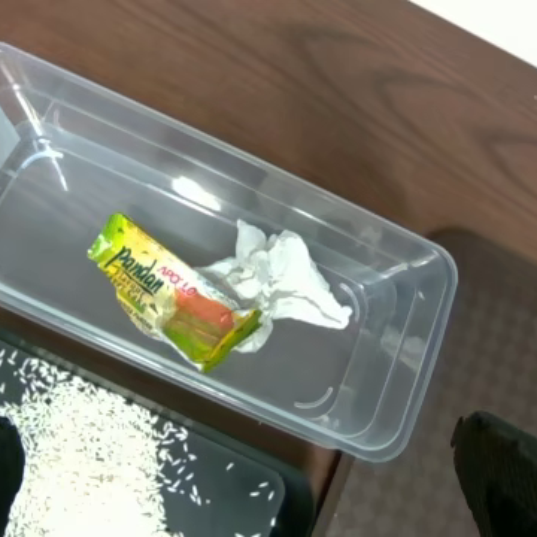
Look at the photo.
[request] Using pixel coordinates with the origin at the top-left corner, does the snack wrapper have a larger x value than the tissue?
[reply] No.
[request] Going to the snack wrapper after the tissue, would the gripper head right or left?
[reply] Left.
